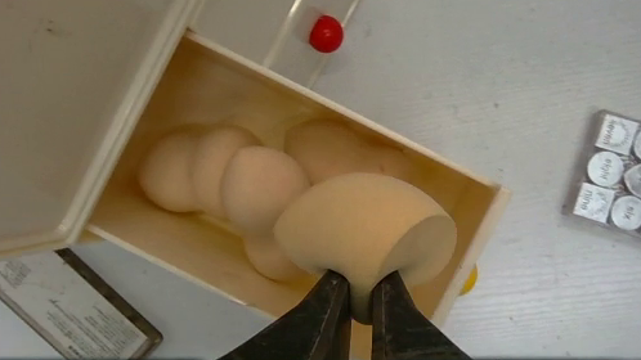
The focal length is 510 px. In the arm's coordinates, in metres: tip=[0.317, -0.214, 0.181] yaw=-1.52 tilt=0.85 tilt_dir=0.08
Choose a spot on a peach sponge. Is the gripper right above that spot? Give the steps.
Peach sponge: at (363, 237)
Spot straight below the gripper: (364, 278)
Error right in the picture ≈ 0.001 m
Error up in the picture ≈ 0.014 m
Picture right, in the arm's axes = (cos(yaw), sin(yaw)) = (cos(-1.52), sin(-1.52)) = (0.051, -0.999)
Picture up, in the arm's axes = (-sin(yaw), cos(yaw)) = (0.999, 0.051)
Move = error right * picture right + error up * picture up = 0.001 * (0.051, -0.999) + 0.014 * (0.999, 0.051) = (0.014, 0.000) m
New position = tip + move = (0.317, -0.214) + (0.014, 0.000) = (0.331, -0.214) m
Distance to move = sqrt(0.014^2 + 0.000^2) = 0.014 m
Lined up (within 0.02 m)? 0.014 < 0.02, so yes
